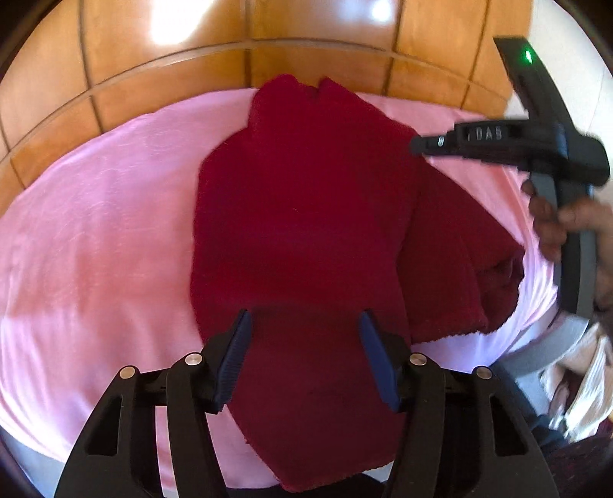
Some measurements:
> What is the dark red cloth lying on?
It is lying on a bed with a pink cover.
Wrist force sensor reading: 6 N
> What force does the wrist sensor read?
6 N
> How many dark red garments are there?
One
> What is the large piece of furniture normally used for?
Sleeping or resting
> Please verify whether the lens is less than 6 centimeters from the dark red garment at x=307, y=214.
No.
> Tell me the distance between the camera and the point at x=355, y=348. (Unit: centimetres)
10.3 centimeters.
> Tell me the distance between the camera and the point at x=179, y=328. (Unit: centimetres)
12.6 centimeters.
